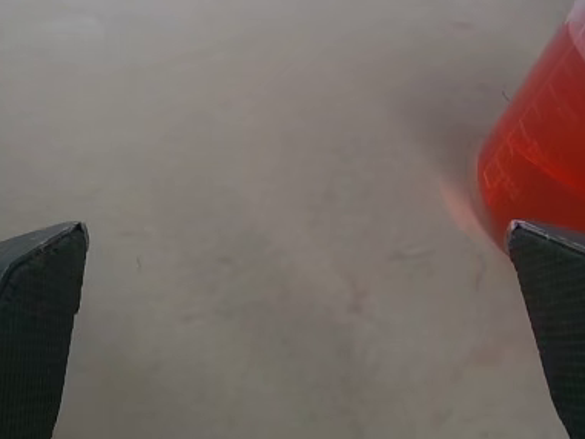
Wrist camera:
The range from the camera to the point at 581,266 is 8.4 cm.
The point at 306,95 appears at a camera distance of 20.6 cm.
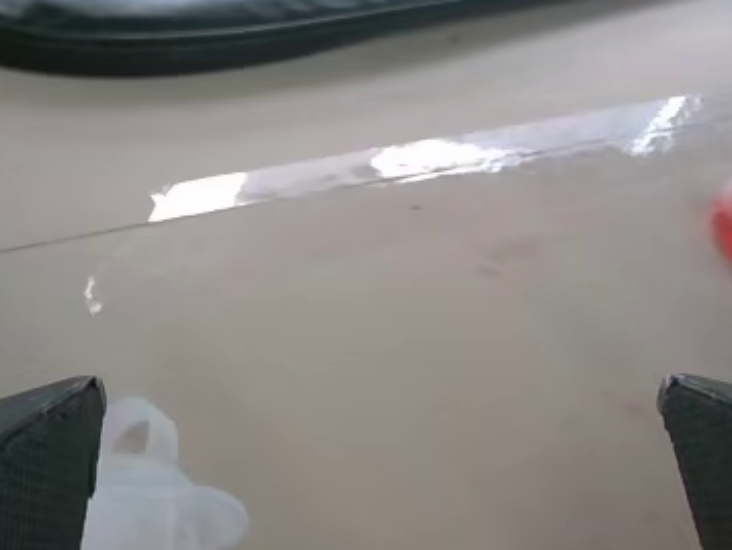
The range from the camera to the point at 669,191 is 38.5 cm.
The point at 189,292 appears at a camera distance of 24.8 cm.
